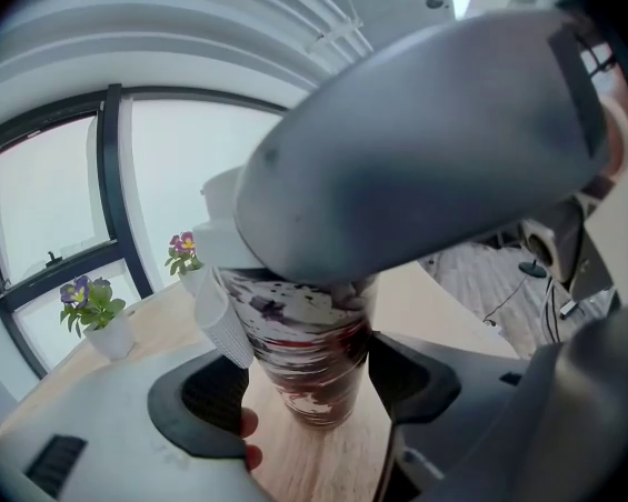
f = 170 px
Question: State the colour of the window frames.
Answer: black or dark grey

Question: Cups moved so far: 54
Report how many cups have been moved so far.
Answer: 54 cups

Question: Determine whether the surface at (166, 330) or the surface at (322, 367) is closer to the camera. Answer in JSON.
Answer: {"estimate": "surface at (322, 367)"}

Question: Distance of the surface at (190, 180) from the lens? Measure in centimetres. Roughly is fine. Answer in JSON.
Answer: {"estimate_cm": 83}

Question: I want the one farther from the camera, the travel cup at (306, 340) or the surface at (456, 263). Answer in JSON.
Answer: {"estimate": "surface at (456, 263)"}

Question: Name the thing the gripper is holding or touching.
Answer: a patterned cup

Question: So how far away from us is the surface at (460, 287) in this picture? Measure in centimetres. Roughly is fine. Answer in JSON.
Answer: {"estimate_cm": 148}

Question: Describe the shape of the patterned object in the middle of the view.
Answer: It is round and tapers towards the bottom.

